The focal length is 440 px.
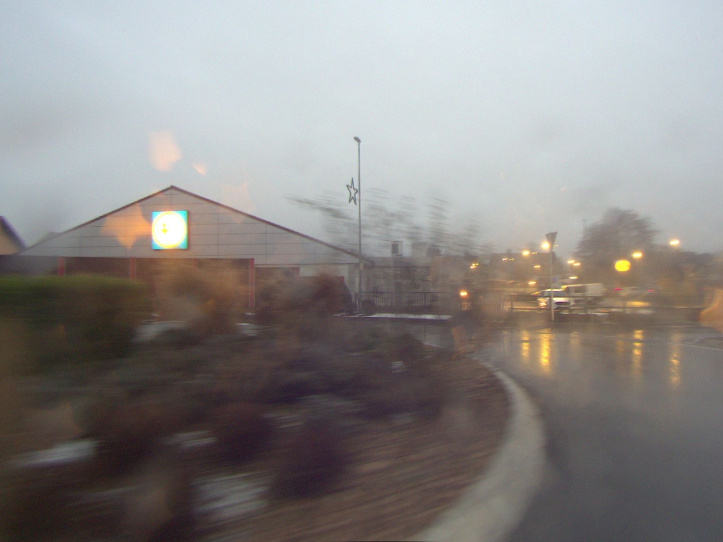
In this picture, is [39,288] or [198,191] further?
[198,191]

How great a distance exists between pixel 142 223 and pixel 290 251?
34.3ft

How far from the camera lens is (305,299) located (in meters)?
8.45

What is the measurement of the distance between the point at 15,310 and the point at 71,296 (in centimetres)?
47

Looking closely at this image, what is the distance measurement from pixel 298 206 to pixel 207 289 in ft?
8.15

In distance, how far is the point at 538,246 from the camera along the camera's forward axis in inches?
159

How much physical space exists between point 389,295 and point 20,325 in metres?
3.82

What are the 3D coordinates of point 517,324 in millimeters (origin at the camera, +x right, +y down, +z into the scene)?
(6553, 2143, 18340)

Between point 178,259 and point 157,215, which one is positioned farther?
point 157,215

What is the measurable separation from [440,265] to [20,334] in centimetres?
429

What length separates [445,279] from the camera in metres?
4.79

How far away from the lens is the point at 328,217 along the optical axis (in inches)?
178

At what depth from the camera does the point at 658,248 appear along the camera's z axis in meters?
53.5

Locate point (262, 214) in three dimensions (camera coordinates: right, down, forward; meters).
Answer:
(-6.42, -3.53, 29.56)

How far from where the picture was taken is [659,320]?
18627mm

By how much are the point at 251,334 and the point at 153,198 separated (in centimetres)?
2664

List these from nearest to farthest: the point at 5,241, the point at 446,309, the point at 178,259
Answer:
the point at 446,309 < the point at 178,259 < the point at 5,241

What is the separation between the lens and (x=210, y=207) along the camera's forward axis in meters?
30.1

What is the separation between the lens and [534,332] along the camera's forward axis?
18.2 metres

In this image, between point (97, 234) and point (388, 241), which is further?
point (97, 234)

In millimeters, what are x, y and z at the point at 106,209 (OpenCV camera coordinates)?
(-17077, -3986, 30994)

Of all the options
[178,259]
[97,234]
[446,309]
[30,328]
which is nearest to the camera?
[446,309]

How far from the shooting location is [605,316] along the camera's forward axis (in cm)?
1920
